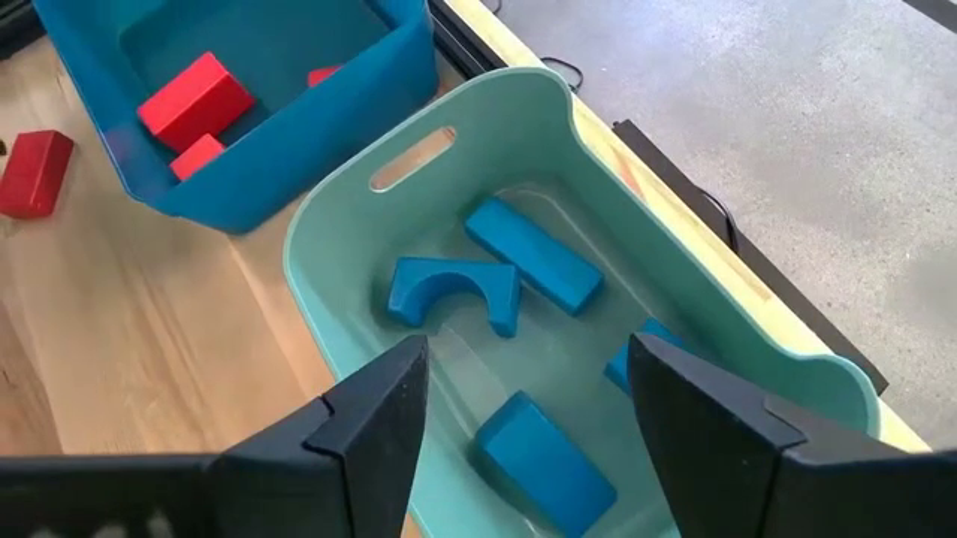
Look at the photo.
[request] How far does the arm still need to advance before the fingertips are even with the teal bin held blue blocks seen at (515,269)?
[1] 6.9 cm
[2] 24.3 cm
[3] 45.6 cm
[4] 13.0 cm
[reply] 4
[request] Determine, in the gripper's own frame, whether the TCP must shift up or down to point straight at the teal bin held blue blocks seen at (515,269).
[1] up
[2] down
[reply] 2
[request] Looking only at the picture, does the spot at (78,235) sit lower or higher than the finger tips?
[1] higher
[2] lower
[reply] 1
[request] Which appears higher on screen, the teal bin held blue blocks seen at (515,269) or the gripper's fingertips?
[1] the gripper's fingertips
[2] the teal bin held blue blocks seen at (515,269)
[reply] 2
